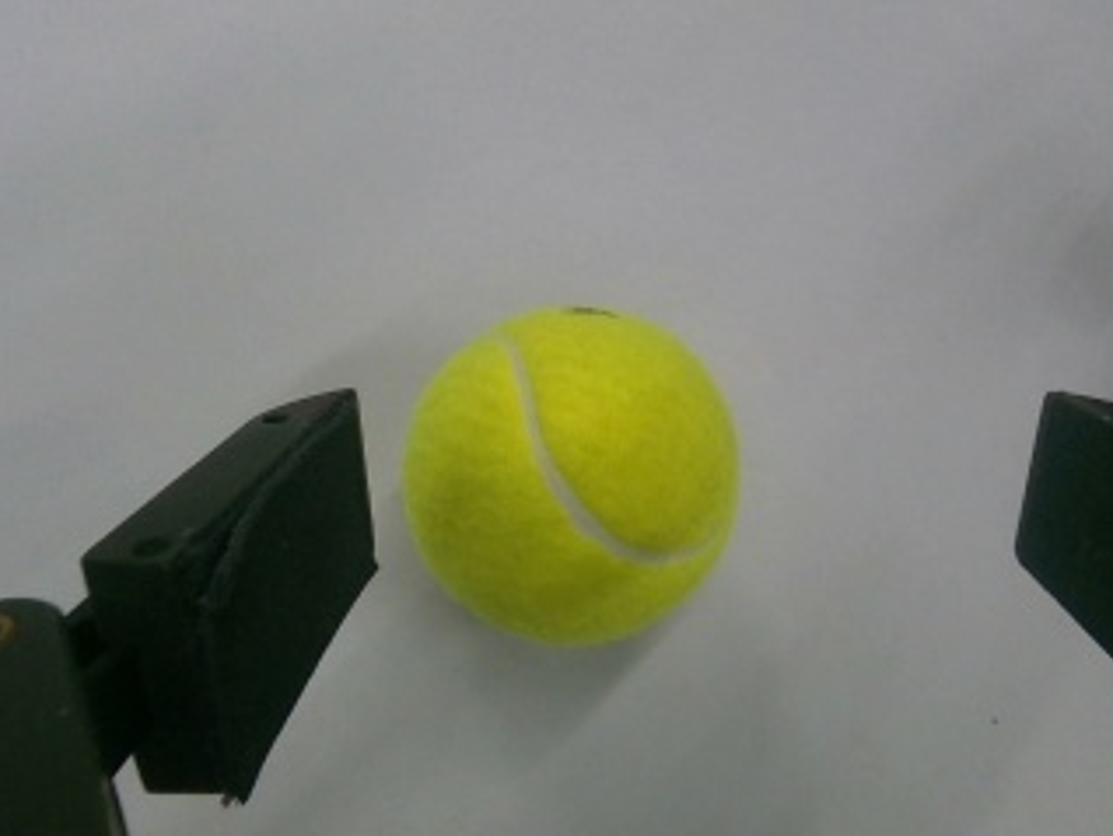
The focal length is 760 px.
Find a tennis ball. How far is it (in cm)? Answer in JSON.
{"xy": [572, 449], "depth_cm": 12.5}
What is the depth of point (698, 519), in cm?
13.4
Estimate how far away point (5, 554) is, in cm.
15.1
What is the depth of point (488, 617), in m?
0.14
